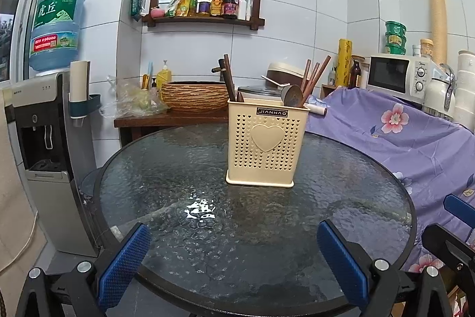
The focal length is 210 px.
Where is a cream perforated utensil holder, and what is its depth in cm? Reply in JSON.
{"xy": [265, 131], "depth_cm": 35.0}
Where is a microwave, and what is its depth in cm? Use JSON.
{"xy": [403, 77], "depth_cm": 73.9}
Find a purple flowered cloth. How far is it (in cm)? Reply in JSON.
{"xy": [410, 132], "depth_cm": 64.6}
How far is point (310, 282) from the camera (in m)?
0.201
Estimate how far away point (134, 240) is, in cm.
9.1
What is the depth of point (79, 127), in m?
0.742
